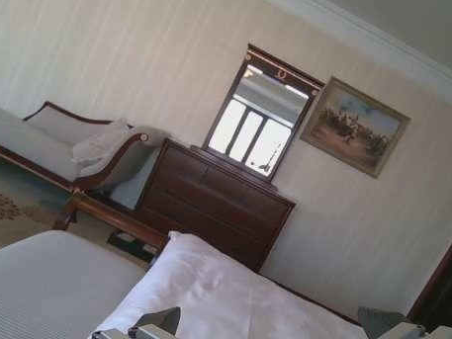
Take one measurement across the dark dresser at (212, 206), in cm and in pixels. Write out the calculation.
Actual span ≈ 112.1 cm
Edges: (150, 175), (276, 238)
Span in pixels = sqrt((276 - 150)^2 + (238 - 175)^2) = 141 px
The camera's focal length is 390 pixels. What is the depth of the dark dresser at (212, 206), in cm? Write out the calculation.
Distance from the camera = focal length * actual span / span in pixels = 390 * 112.1 / 141 = 310.1 cm
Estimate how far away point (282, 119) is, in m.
3.42
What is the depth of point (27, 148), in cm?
281.5
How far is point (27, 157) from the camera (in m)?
2.82
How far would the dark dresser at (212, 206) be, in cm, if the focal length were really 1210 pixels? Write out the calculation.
Distance from the camera = focal length * actual span / span in pixels = 1210 * 112.1 / 141 = 962.0 cm
